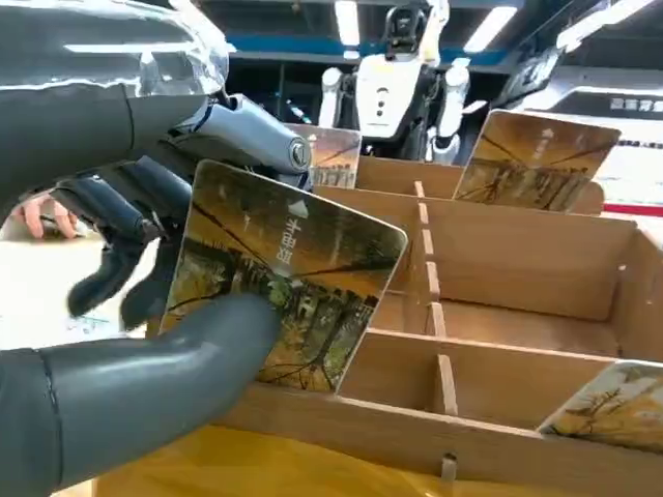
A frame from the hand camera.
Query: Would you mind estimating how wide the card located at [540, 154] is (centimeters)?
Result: It's about 5 cm across.
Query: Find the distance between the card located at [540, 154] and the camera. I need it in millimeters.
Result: Roughly 199 mm from the viewpoint.
